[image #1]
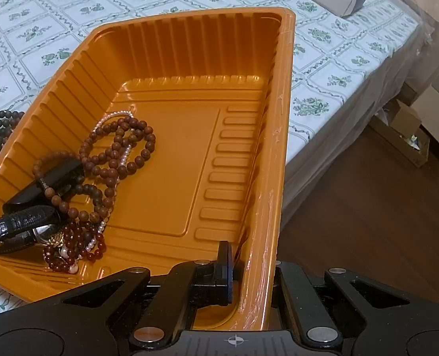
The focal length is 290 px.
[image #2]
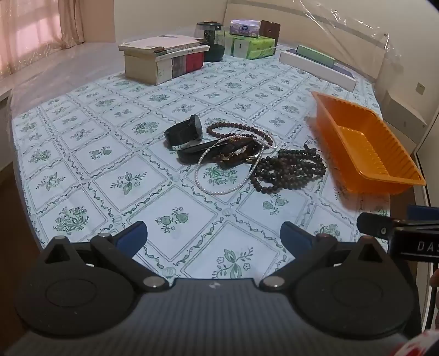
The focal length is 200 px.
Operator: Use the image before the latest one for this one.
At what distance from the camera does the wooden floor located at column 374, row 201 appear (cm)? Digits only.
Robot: 96.8
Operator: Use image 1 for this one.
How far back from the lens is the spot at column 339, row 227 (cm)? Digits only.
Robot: 87.9
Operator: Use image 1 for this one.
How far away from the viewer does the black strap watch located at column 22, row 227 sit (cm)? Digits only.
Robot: 16.0
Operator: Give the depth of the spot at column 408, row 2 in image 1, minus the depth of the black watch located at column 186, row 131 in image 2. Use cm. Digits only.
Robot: 71.0
